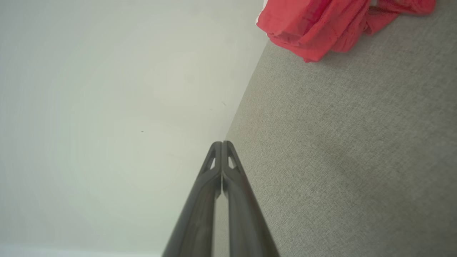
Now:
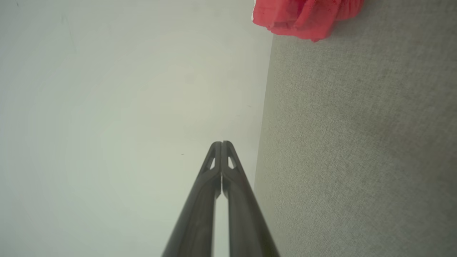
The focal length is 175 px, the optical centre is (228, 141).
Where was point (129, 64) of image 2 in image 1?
[112, 15]
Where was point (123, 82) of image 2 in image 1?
[100, 31]
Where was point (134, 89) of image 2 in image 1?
[111, 43]
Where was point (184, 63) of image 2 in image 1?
[174, 36]
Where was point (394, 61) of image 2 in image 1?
[364, 98]
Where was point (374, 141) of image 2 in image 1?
[330, 158]
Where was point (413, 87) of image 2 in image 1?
[372, 122]
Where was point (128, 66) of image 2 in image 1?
[111, 17]
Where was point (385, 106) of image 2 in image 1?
[346, 132]
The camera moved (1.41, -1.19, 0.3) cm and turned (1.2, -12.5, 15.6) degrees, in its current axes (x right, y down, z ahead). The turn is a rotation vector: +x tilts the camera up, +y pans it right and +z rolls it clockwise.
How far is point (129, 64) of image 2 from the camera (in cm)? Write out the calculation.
Same point in image 1: (112, 15)
Lens distortion: too large to triangulate
Depth ≈ 44.2 cm
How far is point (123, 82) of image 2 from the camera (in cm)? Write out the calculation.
Same point in image 1: (100, 31)
Lens distortion: too large to triangulate
Depth ≈ 45.3 cm
